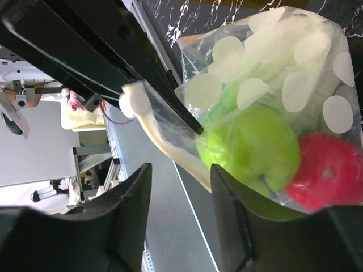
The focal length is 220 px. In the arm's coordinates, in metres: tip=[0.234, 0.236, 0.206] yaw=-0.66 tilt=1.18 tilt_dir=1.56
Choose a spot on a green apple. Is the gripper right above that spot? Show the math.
Green apple: pixel (255, 147)
Going straight down, the gripper lands at: (190, 166)
Gap right in the picture ≈ 0.019 m
Gap up in the picture ≈ 0.011 m
Picture right, in the arm's axes = (cos(yaw), sin(yaw)) = (cos(-0.66), sin(-0.66)) = (0.790, -0.613)
Picture up, in the arm's axes = (-sin(yaw), cos(yaw)) = (0.613, 0.790)
Move = gap right * picture right + gap up * picture up = 0.019 * (0.790, -0.613) + 0.011 * (0.613, 0.790) = (0.022, -0.003) m
Goal = tip + move = (0.234, 0.236) + (0.022, -0.003) = (0.256, 0.233) m
Length of the move = sqrt(0.022^2 + (-0.003)^2) = 0.022 m
Lined up (within 0.02 m)? 0.022 >= 0.02, so no
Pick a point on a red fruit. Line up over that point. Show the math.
Red fruit: pixel (329, 175)
Going straight down, the gripper lands at: (190, 166)
Gap right in the picture ≈ 0.049 m
Gap up in the picture ≈ -0.011 m
Picture right, in the arm's axes = (cos(yaw), sin(yaw)) = (cos(-0.66), sin(-0.66)) = (0.790, -0.613)
Picture up, in the arm's axes = (-sin(yaw), cos(yaw)) = (0.613, 0.790)
Move = gap right * picture right + gap up * picture up = 0.049 * (0.790, -0.613) + (-0.011) * (0.613, 0.790) = (0.032, -0.039) m
Goal = tip + move = (0.234, 0.236) + (0.032, -0.039) = (0.266, 0.197) m
Length of the move = sqrt(0.032^2 + (-0.039)^2) = 0.050 m
Lined up before the move (within 0.02 m)? 0.050 >= 0.02, so no
